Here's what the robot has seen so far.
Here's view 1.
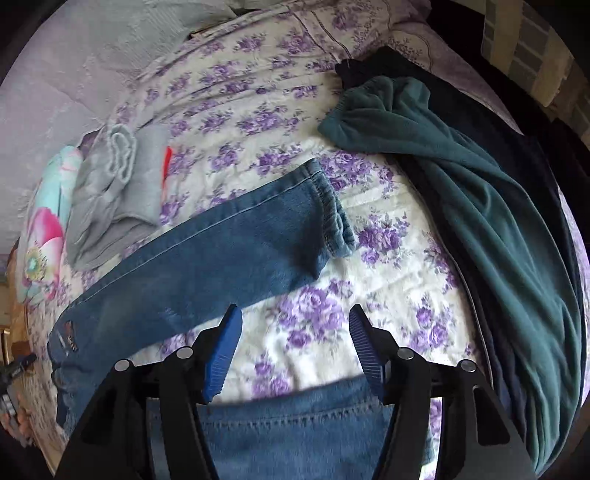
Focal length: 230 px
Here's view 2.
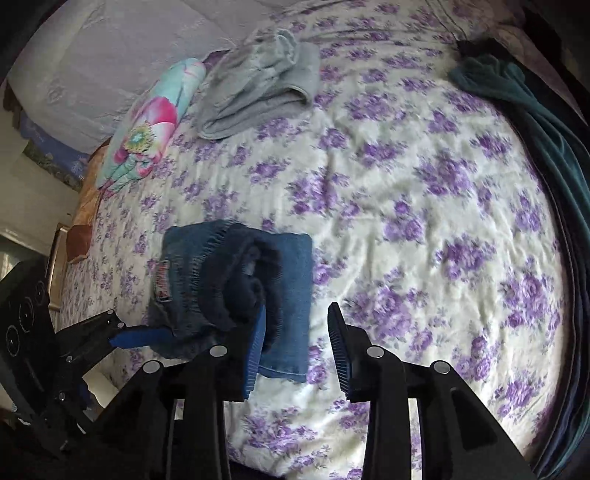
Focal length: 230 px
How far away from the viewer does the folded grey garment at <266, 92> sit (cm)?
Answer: 29.8cm
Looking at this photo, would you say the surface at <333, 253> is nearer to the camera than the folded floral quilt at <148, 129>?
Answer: yes
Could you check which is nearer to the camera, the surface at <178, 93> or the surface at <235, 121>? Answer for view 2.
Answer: the surface at <235, 121>
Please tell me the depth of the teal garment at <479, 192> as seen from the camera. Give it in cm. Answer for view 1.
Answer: 16.0cm
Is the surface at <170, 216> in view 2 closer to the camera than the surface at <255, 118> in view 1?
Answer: no
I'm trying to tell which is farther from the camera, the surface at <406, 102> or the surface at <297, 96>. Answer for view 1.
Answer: the surface at <297, 96>
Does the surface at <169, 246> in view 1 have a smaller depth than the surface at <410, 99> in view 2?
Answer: yes
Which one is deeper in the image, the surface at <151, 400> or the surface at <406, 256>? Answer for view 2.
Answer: the surface at <406, 256>
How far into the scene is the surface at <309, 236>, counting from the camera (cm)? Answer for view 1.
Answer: 20.3cm
